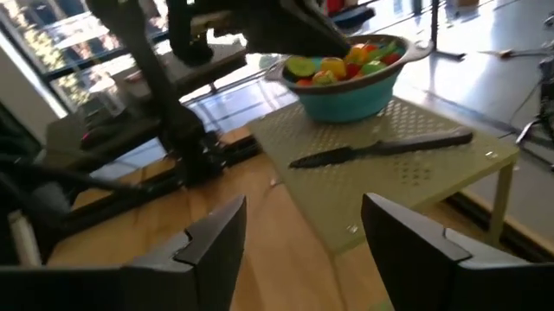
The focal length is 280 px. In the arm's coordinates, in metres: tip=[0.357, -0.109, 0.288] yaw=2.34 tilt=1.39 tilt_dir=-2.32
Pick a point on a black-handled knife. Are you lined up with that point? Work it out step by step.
Black-handled knife: pixel (380, 149)
Spot straight below the gripper: below the image
Offset right in the image: about 0.075 m
Offset up in the image: about 0.211 m
Image right, in the arm's axes = (cos(yaw), sin(yaw)) = (cos(2.34), sin(2.34)) = (-0.696, 0.718)
Image up, in the arm's axes = (-sin(yaw), cos(yaw)) = (-0.718, -0.696)
Move = offset right * image right + offset up * image up = 0.075 * (-0.696, 0.718) + 0.211 * (-0.718, -0.696) = (-0.204, -0.093) m
New position = tip + move = (0.357, -0.109) + (-0.204, -0.093) = (0.153, -0.202) m
Length of the move = sqrt((-0.204)^2 + (-0.093)^2) = 0.224 m
Lined up (within 0.02 m)? 0.224 >= 0.02, so no
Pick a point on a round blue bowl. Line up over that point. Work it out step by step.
Round blue bowl: pixel (357, 93)
Spot straight below the gripper: below the image
Offset right in the image: about 0.068 m
Offset up in the image: about 0.264 m
Image right, in the arm's axes = (cos(yaw), sin(yaw)) = (cos(2.34), sin(2.34)) = (-0.696, 0.718)
Image up, in the arm's axes = (-sin(yaw), cos(yaw)) = (-0.718, -0.696)
Move = offset right * image right + offset up * image up = 0.068 * (-0.696, 0.718) + 0.264 * (-0.718, -0.696) = (-0.237, -0.135) m
New position = tip + move = (0.357, -0.109) + (-0.237, -0.135) = (0.120, -0.244) m
Length of the move = sqrt((-0.237)^2 + (-0.135)^2) = 0.273 m
Lined up before moving (within 0.02 m)? 0.273 >= 0.02, so no
